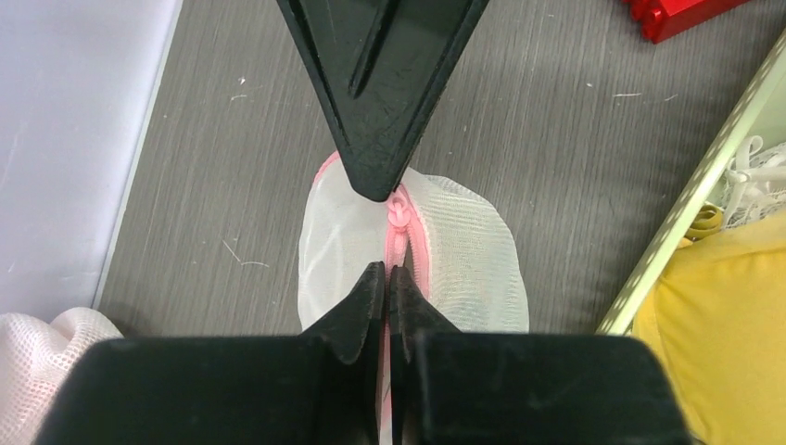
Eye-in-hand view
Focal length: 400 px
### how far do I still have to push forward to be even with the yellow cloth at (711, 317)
0.6 inches

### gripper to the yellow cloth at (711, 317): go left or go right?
right

